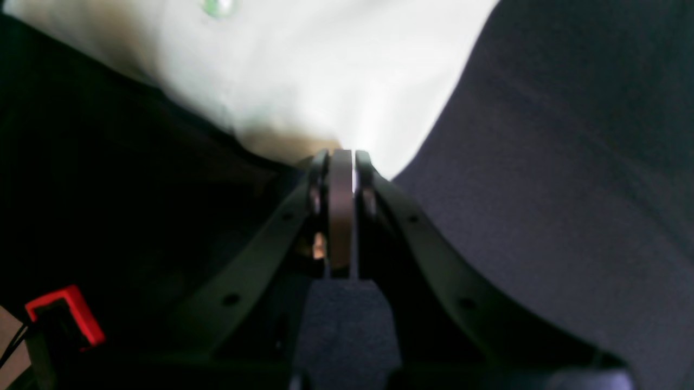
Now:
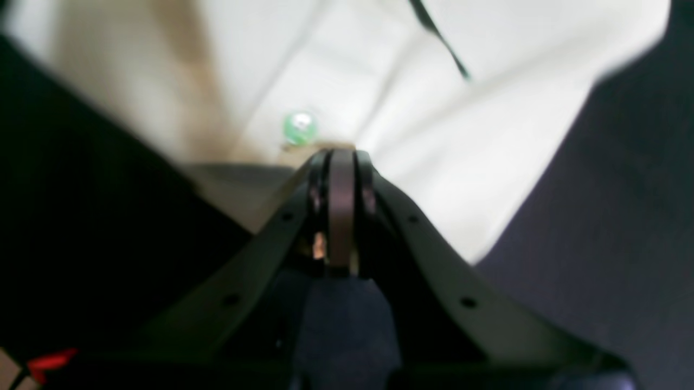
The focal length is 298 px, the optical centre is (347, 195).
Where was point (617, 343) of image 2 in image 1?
[535, 246]
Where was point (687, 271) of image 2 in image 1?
[586, 184]
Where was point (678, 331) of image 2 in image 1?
[583, 233]
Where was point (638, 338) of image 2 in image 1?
[552, 241]
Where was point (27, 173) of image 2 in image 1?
[22, 129]
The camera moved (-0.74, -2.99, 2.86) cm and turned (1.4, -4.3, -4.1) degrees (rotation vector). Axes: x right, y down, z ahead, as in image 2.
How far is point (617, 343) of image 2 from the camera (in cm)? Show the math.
Match in image 1: (535, 246)
Lens distortion: small
Corrected for the turn = (535, 246) rotated by (-1.4, 4.3, 4.1) degrees = (564, 271)
Disparity in y = 271 − 343 = -72 px
Pixels from centre = 271 − 195 = 76 px
Depth = (focal length × move down − pixels from centre × move ahead) / disparity = (298 × (-2.99) − 76 × 2.86) / (-72) = (-891.02 − 217.36) / (-72) = -1108.38 / (-72) = 15.4 cm
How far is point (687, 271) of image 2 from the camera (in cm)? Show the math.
Match in image 1: (586, 184)
Lens distortion: too large to triangulate
Estimated depth ≈ 14.7 cm
